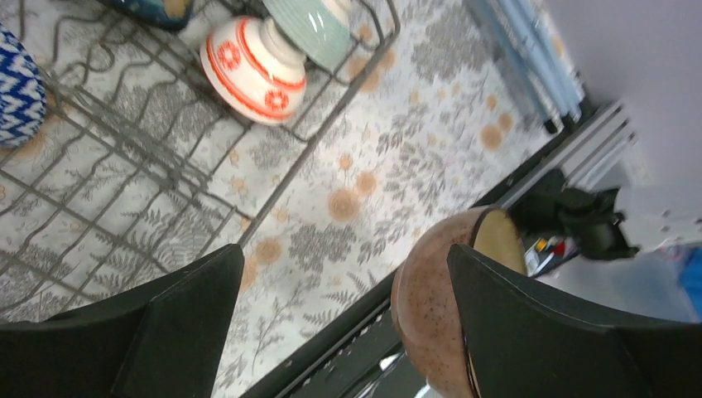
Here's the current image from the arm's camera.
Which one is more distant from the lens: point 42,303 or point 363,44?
Point 363,44.
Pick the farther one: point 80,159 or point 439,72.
Point 439,72.
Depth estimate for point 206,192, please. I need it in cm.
Around 38.0 centimetres.
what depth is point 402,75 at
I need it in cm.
Around 48.3 centimetres.
